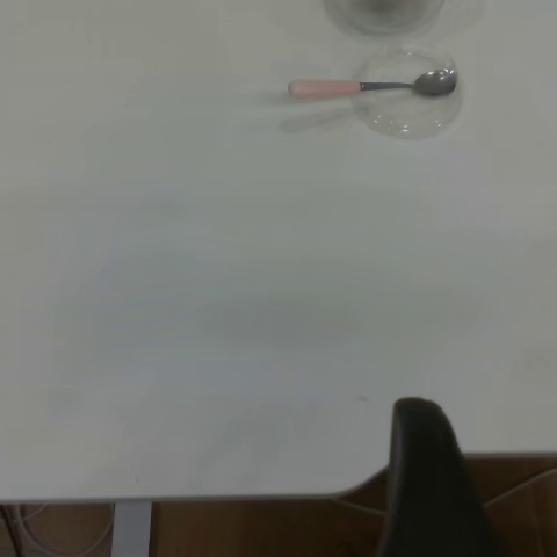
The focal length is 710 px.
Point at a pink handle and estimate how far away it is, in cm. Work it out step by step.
Position in the image: (299, 87)
Endpoints: (288, 88), (360, 88)
Apparent span = 360 - 288 = 72 px
Real span ≈ 5.7 cm
Distance from the camera = focal length · real span / apparent span = 710 · 5.7 / 72 = 56.2 cm
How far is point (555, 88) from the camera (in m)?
0.573
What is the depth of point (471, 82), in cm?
57.6
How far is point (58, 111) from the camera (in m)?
0.567
